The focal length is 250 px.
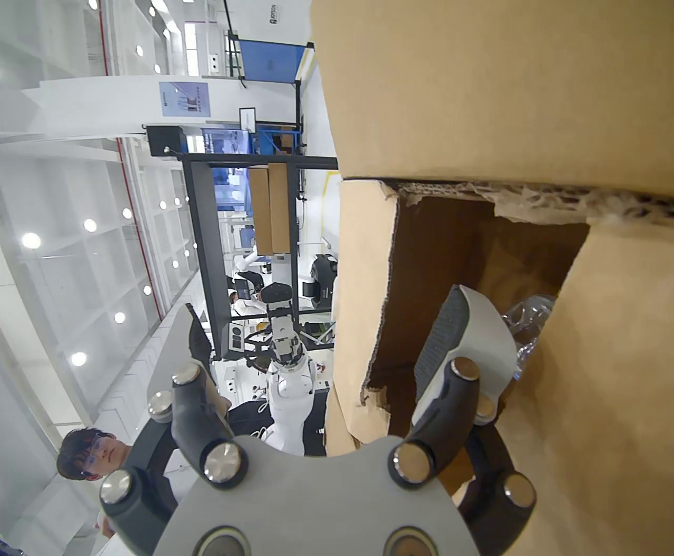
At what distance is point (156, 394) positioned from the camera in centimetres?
8.1

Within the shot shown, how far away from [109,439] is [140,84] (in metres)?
3.82

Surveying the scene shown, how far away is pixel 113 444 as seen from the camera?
111.0 centimetres

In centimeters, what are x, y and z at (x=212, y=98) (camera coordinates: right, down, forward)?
(-152.4, -230.2, 309.4)

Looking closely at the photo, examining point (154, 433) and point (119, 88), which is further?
point (119, 88)

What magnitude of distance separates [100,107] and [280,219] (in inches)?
154.47

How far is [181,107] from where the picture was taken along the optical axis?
3057 millimetres

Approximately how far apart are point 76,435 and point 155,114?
11.768 feet

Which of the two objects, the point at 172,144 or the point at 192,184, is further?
the point at 172,144

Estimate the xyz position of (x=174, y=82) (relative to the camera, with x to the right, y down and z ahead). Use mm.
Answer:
(-1950, -2426, 2932)

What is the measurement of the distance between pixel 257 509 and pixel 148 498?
0.03 metres

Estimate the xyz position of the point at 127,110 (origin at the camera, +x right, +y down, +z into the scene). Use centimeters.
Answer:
(-257.8, -212.8, 298.0)

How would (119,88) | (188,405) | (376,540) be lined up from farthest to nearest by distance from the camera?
(119,88) > (188,405) > (376,540)

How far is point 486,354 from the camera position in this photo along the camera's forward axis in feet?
0.26

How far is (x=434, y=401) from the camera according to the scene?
0.07 m

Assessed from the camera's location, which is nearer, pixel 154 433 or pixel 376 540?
pixel 376 540

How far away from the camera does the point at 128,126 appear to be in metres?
3.06

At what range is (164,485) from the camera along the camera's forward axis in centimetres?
7.0

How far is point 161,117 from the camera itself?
3.09 metres

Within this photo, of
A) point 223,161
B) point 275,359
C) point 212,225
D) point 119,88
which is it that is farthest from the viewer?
point 119,88

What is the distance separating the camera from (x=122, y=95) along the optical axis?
2898 mm

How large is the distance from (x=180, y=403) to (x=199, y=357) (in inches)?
0.93

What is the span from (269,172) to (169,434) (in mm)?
840
